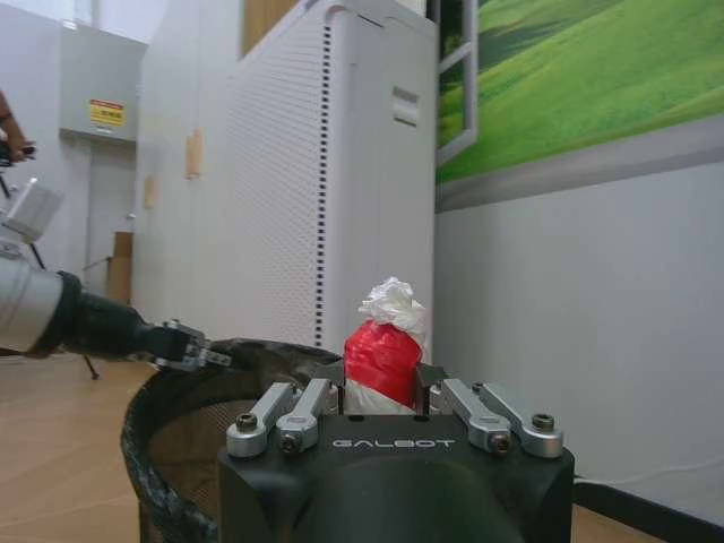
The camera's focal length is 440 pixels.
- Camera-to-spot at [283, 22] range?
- It's roughly 1.0 m from the lens.
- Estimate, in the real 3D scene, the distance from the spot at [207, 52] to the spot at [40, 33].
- That's roughly 2.0 m.
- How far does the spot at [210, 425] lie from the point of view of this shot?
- Its depth is about 0.4 m.
